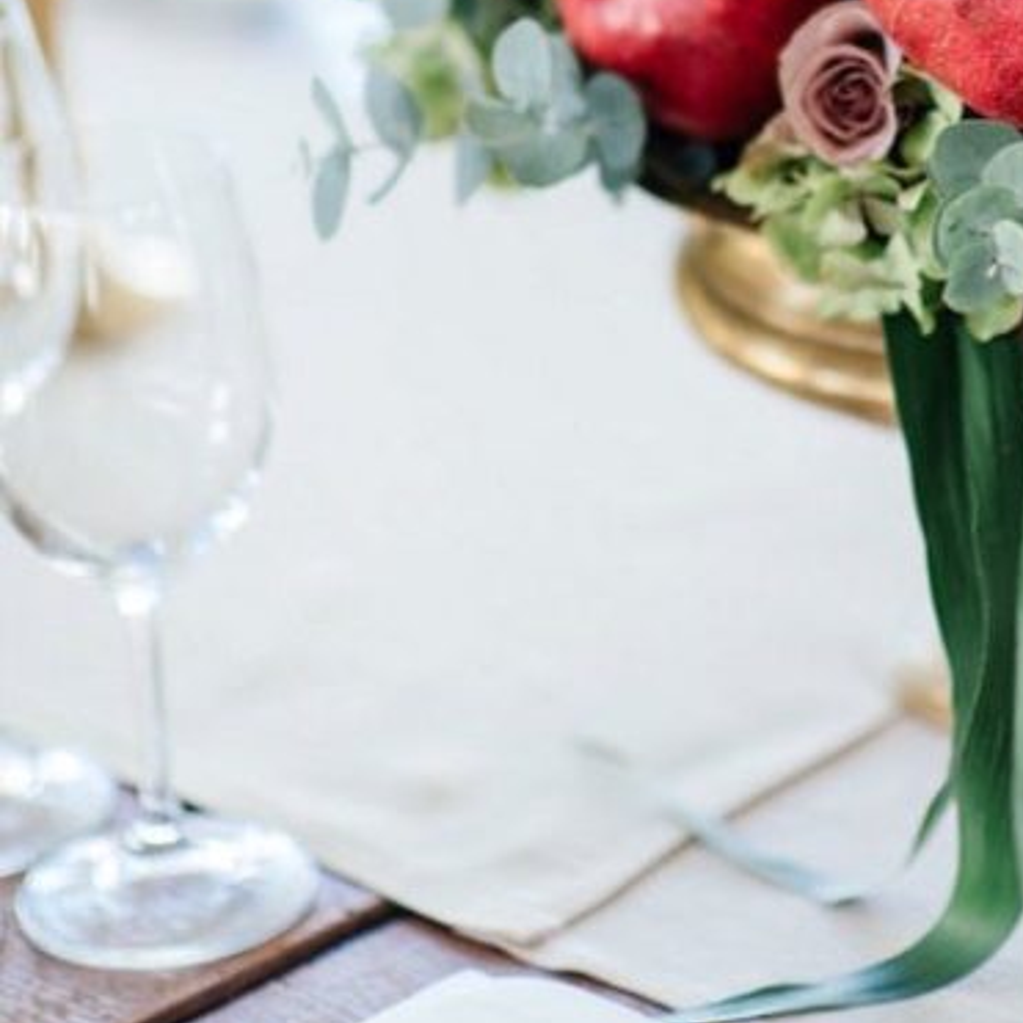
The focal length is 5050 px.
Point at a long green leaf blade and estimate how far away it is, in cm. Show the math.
Pixel: (977, 641)
Edges: (911, 994), (988, 343)
Size in the image = √((988 - 911)² + (994 - 343)²) = 656 px
Actual size ≈ 15.0 cm
Depth = focal length · actual size / size in the image = 5050 · 15.0 / 656 = 115.5 cm
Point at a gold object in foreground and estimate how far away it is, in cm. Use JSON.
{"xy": [856, 357], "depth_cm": 127.1}
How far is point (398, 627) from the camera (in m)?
1.373
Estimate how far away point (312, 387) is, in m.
1.540
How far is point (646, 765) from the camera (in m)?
1.289
